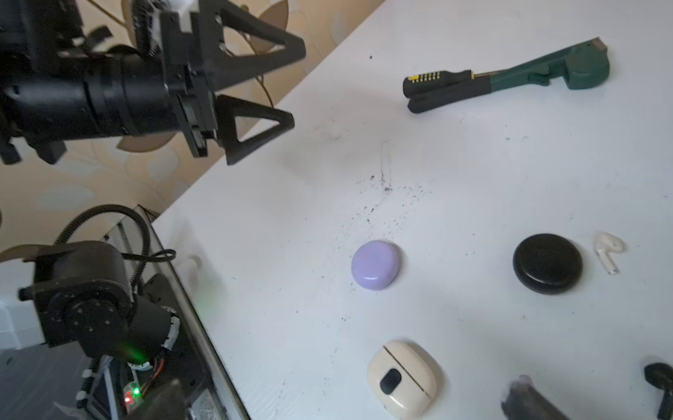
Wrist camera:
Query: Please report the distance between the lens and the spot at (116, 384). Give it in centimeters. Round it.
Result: 40 centimeters from the camera.
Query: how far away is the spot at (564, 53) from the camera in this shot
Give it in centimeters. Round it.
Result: I'd say 38 centimeters.
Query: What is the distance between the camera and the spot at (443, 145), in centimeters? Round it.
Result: 40 centimeters, roughly.
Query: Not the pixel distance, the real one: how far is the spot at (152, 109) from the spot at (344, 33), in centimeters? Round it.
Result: Around 61 centimeters.
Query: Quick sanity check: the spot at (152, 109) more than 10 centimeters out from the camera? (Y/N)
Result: Y
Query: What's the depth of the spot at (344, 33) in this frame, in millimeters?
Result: Its depth is about 753 millimeters.
